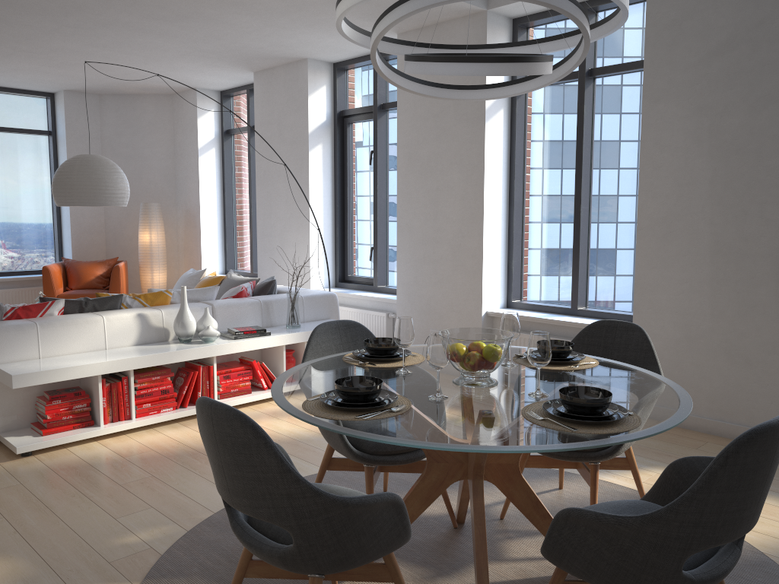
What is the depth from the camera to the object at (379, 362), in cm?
293.2
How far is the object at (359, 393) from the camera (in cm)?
222.3
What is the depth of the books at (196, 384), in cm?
474.2
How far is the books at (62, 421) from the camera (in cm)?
421.6
